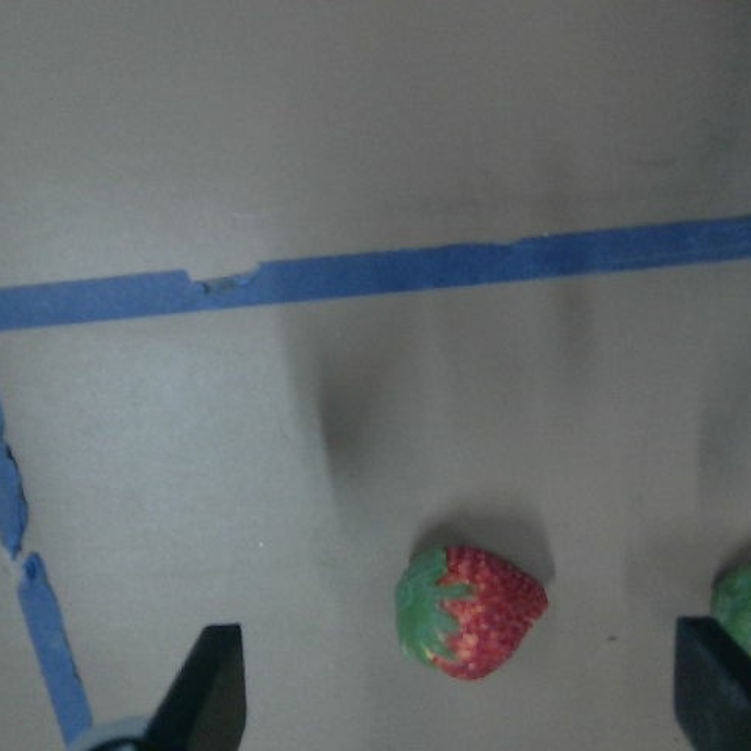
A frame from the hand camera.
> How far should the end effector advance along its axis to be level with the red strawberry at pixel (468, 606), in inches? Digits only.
0.3
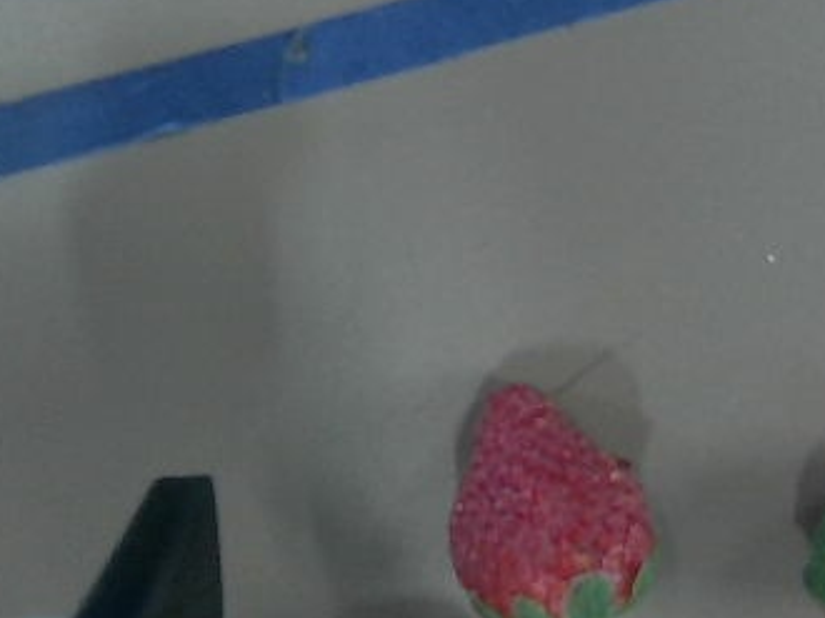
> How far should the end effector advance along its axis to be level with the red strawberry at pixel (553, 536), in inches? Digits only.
0.2
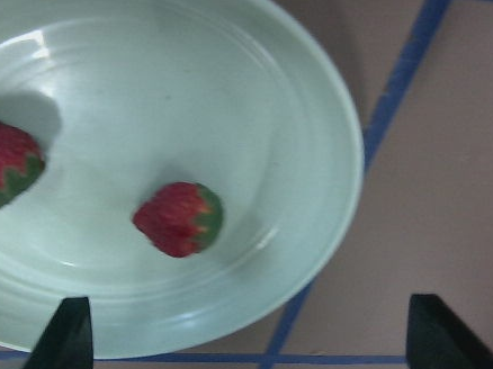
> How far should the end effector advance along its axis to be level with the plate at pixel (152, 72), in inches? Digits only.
1.7
